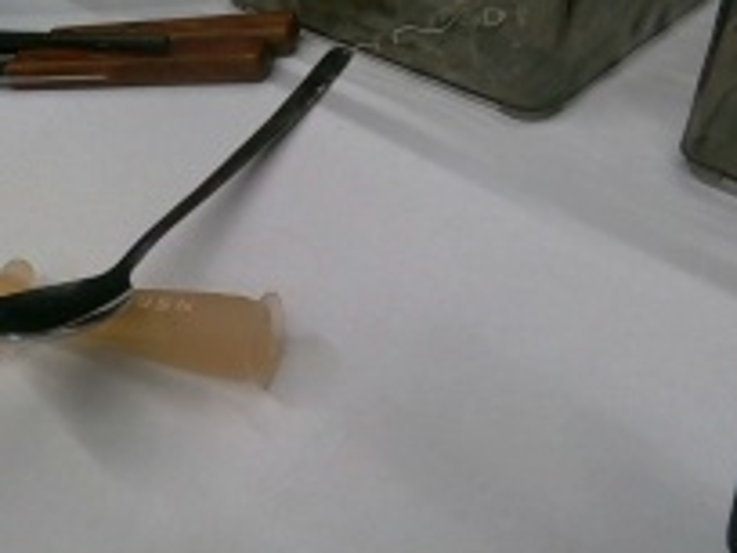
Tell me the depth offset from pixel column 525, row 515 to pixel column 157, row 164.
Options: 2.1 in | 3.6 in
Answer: 3.6 in
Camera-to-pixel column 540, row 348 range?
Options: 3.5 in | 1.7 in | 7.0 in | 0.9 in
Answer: 7.0 in
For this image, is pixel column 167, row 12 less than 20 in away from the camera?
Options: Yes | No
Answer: Yes
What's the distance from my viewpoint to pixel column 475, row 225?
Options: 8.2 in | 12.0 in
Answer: 8.2 in
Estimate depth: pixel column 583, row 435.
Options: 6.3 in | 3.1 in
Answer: 6.3 in
